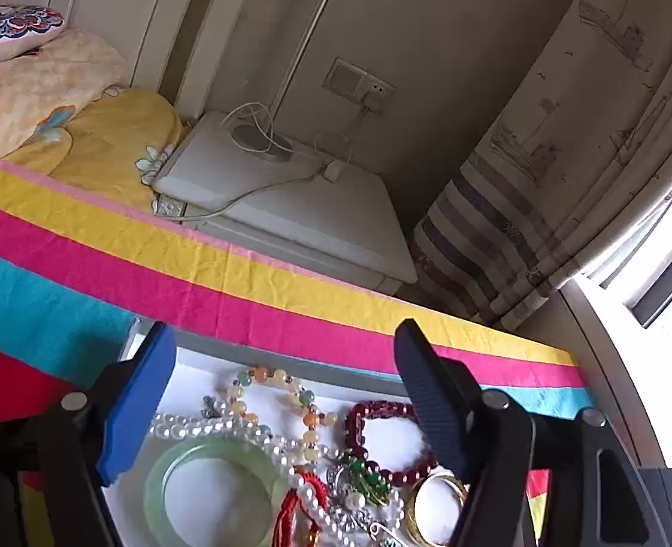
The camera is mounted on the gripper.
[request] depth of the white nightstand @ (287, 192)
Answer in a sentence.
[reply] The estimated depth of the white nightstand @ (287, 192) from the camera is 28.0 inches.
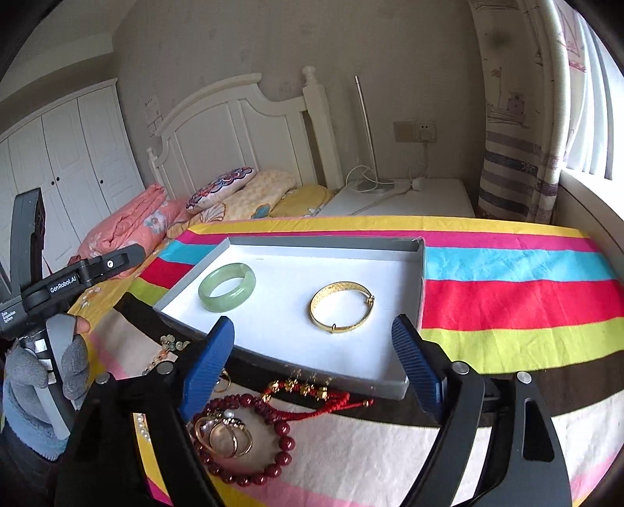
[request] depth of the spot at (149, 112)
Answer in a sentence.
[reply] The estimated depth of the spot at (149, 112) from the camera is 50.9 inches.
